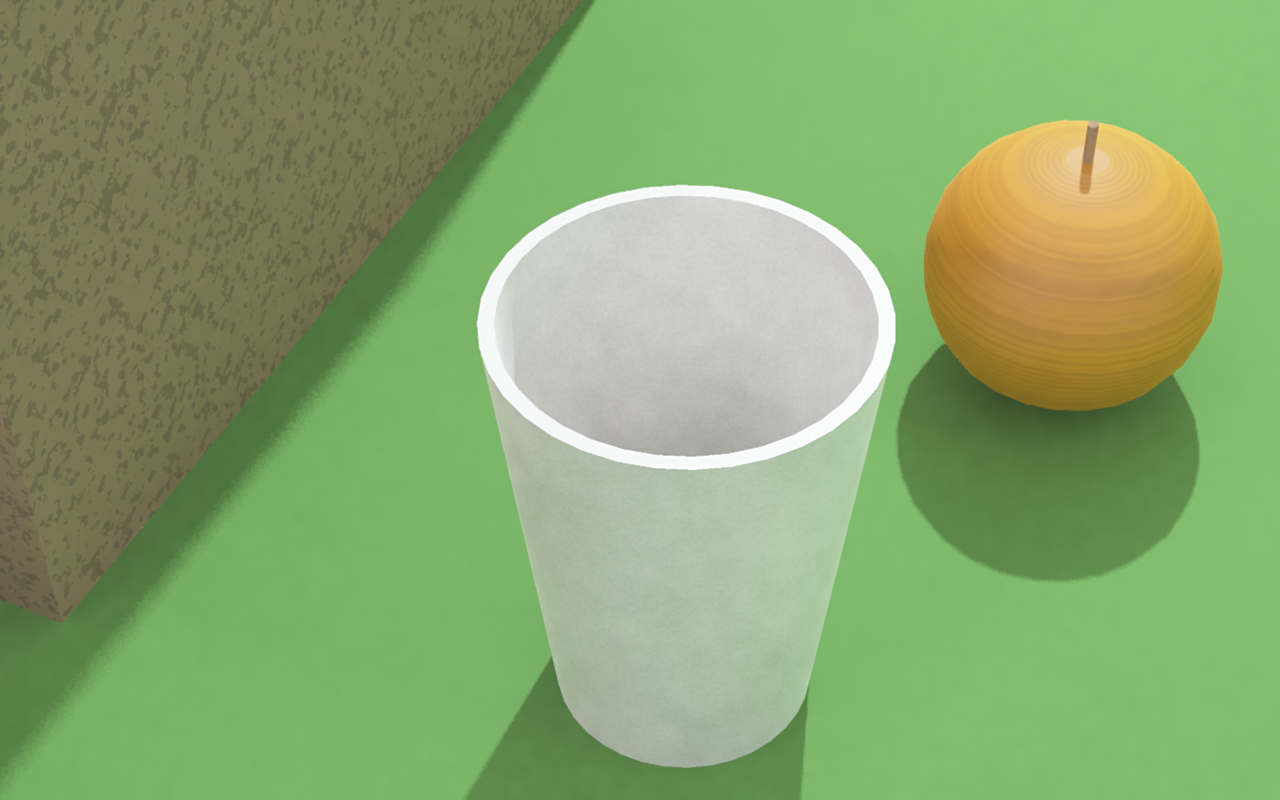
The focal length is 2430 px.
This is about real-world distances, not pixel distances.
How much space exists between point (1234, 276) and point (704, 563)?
221mm

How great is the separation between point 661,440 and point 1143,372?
0.11 meters

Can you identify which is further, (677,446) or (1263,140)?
(1263,140)

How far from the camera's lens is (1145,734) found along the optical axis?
50.5cm

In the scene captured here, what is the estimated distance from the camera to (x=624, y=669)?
1.562ft

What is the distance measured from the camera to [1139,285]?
20.90 inches

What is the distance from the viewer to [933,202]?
0.63 m

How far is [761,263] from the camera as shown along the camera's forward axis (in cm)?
48.0

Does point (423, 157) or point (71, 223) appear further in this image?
point (423, 157)

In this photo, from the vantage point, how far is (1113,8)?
68.8cm

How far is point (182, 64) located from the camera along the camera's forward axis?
506 mm

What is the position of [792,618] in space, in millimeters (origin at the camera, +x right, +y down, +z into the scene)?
(30, 42, 471)

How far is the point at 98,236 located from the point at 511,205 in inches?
6.09

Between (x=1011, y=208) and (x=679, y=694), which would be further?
(x=1011, y=208)

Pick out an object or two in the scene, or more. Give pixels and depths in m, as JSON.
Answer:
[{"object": "cup", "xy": [685, 369], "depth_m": 0.500}]

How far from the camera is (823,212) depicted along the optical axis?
626mm

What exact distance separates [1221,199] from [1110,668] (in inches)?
6.41

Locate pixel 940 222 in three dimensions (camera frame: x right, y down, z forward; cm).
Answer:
(6.8, -4.0, 55.4)
